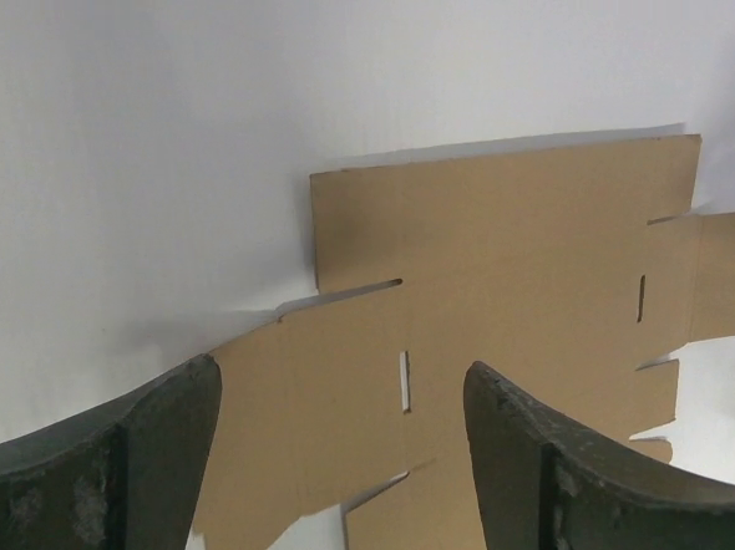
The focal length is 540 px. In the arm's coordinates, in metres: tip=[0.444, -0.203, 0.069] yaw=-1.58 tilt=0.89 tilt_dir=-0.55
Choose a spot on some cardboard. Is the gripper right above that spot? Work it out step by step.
Cardboard: at (548, 254)
Spot straight below the gripper: (263, 328)
Offset right in the picture ≈ 0.151 m
Offset up in the picture ≈ 0.023 m
Picture right, in the arm's axes = (cos(yaw), sin(yaw)) = (cos(-1.58), sin(-1.58)) = (-0.009, -1.000)
Picture up, in the arm's axes = (-sin(yaw), cos(yaw)) = (1.000, -0.009)
Move = offset right * picture right + offset up * picture up = 0.151 * (-0.009, -1.000) + 0.023 * (1.000, -0.009) = (0.022, -0.151) m
Target = tip + move = (0.444, -0.203) + (0.022, -0.151) = (0.466, -0.354) m
Distance to move = sqrt(0.022^2 + (-0.151)^2) = 0.153 m
Lined up (within 0.02 m)? 0.153 >= 0.02, so no
